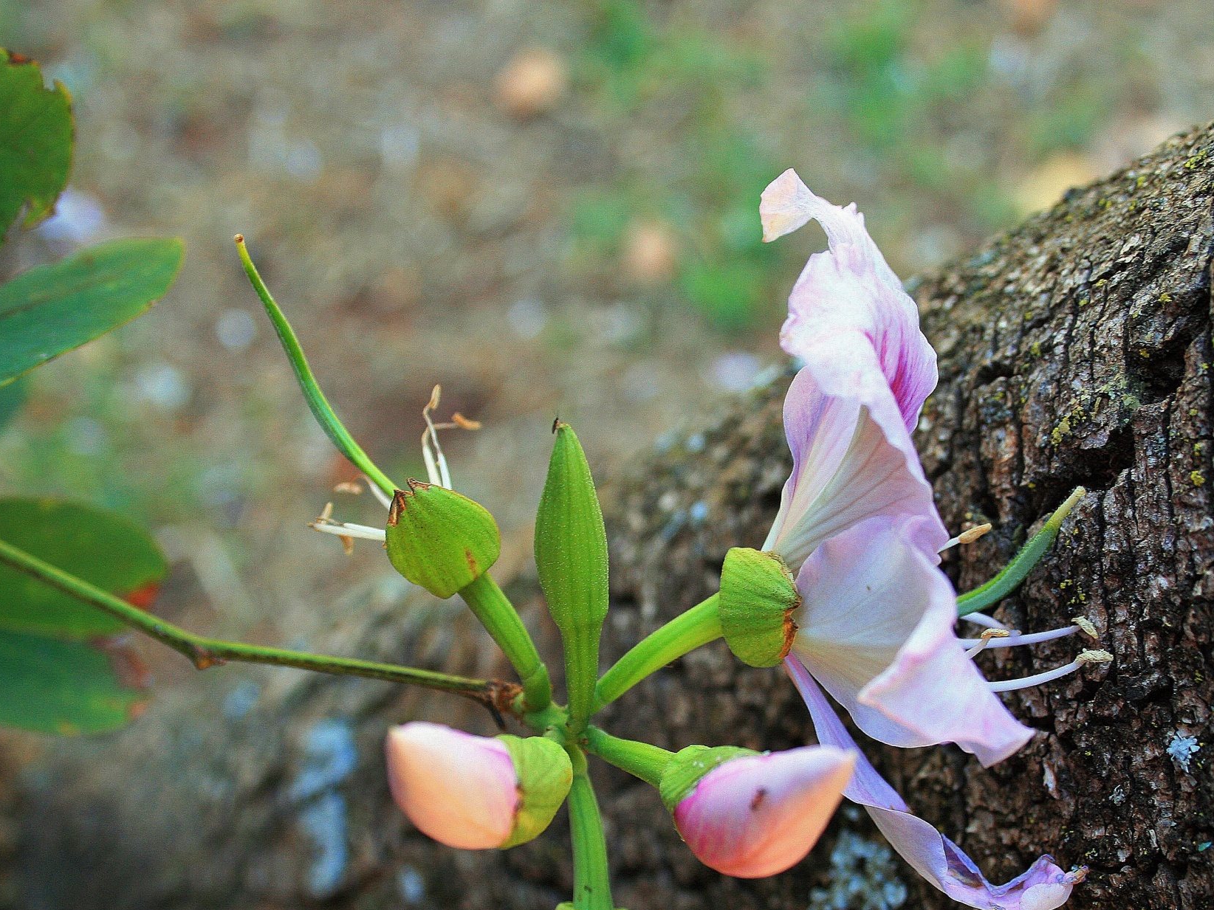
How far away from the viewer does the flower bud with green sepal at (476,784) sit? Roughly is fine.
Around 17 centimetres
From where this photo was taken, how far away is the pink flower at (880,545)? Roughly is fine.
Around 18 centimetres
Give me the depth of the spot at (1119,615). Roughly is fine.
Around 19 centimetres
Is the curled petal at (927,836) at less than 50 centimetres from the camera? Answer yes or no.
Yes
